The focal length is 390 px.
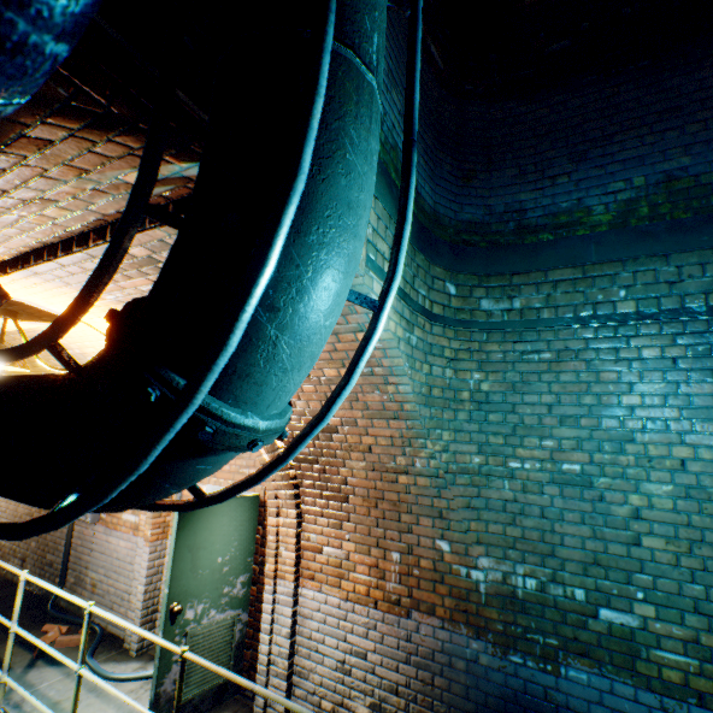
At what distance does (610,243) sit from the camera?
3307 mm

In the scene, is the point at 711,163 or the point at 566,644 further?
the point at 711,163

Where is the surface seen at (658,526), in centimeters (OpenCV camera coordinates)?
(217, 123, 279)

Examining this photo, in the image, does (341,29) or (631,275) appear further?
(631,275)

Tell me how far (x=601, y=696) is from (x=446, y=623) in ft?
3.71

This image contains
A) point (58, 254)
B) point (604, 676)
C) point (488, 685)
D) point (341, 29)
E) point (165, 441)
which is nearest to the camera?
point (165, 441)

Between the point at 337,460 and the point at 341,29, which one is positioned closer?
the point at 341,29

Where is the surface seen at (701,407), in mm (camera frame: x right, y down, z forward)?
(2487, 374, 2825)

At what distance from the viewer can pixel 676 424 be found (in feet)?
9.41

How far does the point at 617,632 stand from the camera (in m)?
2.76

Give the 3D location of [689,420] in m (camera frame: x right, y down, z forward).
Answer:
(2.42, 0.47, 2.84)

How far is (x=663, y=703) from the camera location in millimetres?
2578

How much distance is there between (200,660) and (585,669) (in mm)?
2806

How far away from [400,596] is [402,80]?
4397 mm

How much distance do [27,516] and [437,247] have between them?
8.23 m

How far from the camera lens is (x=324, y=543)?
3894mm

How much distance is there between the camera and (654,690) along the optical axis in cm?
261

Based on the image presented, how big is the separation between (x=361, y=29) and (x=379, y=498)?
3417mm

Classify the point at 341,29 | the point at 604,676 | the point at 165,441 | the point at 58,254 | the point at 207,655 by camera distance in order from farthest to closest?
the point at 207,655 → the point at 604,676 → the point at 58,254 → the point at 341,29 → the point at 165,441

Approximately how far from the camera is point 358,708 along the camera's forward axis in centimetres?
346

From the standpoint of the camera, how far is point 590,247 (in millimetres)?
3369

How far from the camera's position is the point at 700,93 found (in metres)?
3.25

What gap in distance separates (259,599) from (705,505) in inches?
167
